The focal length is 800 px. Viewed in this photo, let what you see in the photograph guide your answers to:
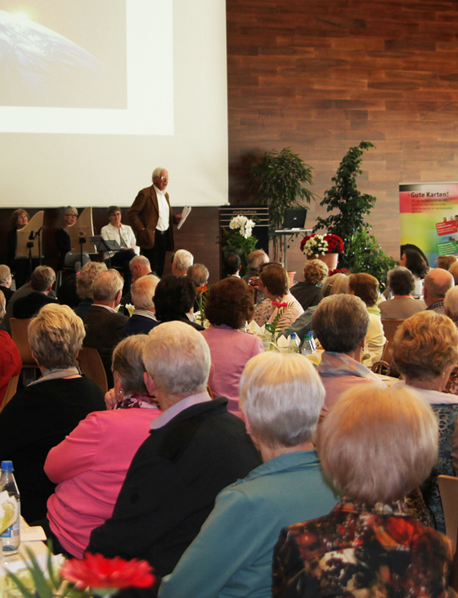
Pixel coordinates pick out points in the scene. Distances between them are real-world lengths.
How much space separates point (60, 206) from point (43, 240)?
0.78 meters

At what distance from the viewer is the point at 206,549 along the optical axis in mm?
1587

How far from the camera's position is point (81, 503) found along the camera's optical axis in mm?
2370

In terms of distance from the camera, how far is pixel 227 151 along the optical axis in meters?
11.4

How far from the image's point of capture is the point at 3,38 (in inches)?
386

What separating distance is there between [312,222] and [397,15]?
3547 millimetres

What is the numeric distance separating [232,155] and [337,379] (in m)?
8.92

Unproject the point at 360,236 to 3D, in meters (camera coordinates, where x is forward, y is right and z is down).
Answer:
(11.14, 1.82, -0.87)

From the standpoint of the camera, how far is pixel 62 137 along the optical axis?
33.4ft

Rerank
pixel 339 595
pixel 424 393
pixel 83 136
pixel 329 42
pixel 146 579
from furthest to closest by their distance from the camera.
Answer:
pixel 329 42, pixel 83 136, pixel 424 393, pixel 339 595, pixel 146 579

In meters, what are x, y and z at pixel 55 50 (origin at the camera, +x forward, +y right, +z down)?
(10.04, -2.20, -3.15)

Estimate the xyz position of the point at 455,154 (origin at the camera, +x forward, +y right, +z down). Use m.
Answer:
(12.97, 3.65, -2.33)

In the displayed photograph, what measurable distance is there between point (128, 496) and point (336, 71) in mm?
11145

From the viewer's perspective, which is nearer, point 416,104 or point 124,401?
point 124,401

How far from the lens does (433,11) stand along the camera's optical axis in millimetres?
12761

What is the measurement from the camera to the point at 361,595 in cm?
134

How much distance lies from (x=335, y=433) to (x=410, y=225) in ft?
38.7

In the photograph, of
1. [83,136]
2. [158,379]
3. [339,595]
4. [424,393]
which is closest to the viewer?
[339,595]

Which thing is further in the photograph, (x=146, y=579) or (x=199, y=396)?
(x=199, y=396)

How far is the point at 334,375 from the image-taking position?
323 centimetres

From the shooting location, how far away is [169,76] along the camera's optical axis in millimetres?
10442

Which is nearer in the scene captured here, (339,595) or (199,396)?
(339,595)

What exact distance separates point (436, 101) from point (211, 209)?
4098mm
